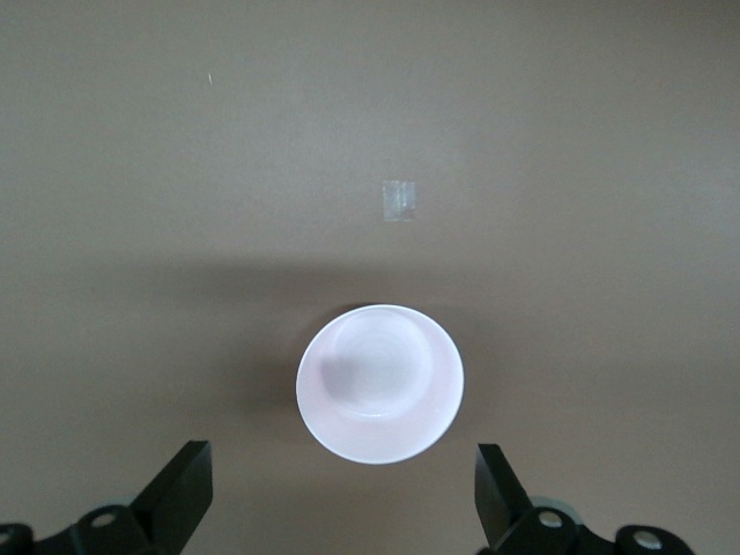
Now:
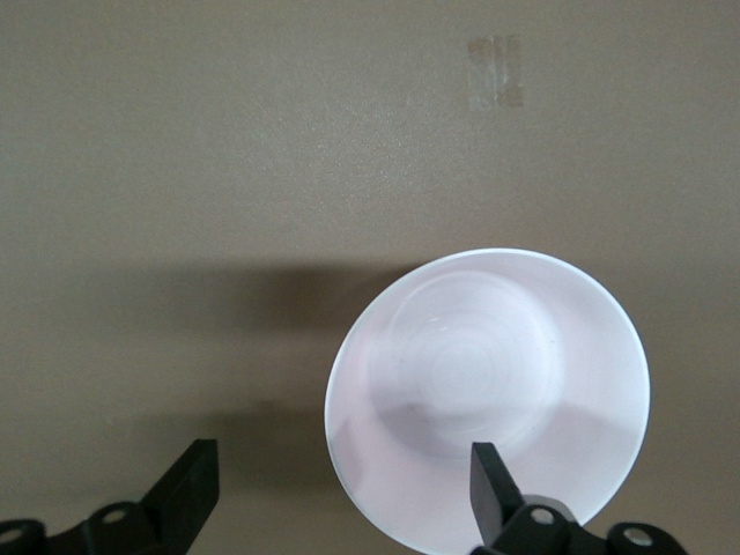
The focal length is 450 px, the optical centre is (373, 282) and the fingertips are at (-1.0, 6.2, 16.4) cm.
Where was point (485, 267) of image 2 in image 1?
[390, 310]
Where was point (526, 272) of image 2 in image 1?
[413, 317]
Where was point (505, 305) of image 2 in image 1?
[402, 330]
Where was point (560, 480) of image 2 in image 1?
[421, 427]
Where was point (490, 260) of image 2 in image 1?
[393, 308]
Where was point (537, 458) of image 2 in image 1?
[413, 416]
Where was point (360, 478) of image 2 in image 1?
[314, 418]
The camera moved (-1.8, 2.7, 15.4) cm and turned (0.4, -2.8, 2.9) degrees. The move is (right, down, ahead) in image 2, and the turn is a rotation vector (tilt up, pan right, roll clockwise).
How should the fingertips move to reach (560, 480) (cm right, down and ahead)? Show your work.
In image 1: (421, 427)
Lens distortion: small
With the camera's turn undone = (421, 427) rotated by (-0.4, 2.8, -2.9) degrees = (451, 428)
Parallax in x = 451 - 560 = -109 px
Pixels from centre = 451 - 373 = 78 px
Depth = (focal length * move right - pixels from centre * move ahead) / parallax = (450 * (-1.8) - 78 * 15.4) / (-109) = (-810 - 1201.2) / (-109) = -2011.2 / (-109) = 18.5 cm
Right of the camera = (x - centre x) * depth / focal length = (560 - 373) * 18.5 / 450 = 7.7 cm
Down from the camera = (y - centre y) * depth / focal length = (480 - 282) * 18.5 / 450 = 8.1 cm
Offset = (right, down, depth) - fingertips = (7.7, 8.1, 18.5) - (-1.0, 6.2, 16.4) = (8.7, 1.9, 2.1) cm
Would the fingertips close on that exact spot? no
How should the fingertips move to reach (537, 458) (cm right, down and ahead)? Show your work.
In image 1: (413, 416)
Lens distortion: small
With the camera's turn undone = (413, 416) rotated by (-0.4, 2.8, -2.9) degrees = (442, 417)
Parallax in x = 442 - 537 = -95 px
Pixels from centre = 442 - 373 = 69 px
Depth = (focal length * move right - pixels from centre * move ahead) / parallax = (450 * (-1.8) - 69 * 15.4) / (-95) = (-810 - 1062.6) / (-95) = -1872.6 / (-95) = 19.7 cm
Right of the camera = (x - centre x) * depth / focal length = (537 - 373) * 19.7 / 450 = 7.2 cm
Down from the camera = (y - centre y) * depth / focal length = (458 - 282) * 19.7 / 450 = 7.7 cm
Offset = (right, down, depth) - fingertips = (7.2, 7.7, 19.7) - (-1.0, 6.2, 16.4) = (8.2, 1.5, 3.3) cm
Would the fingertips close on that exact spot? no
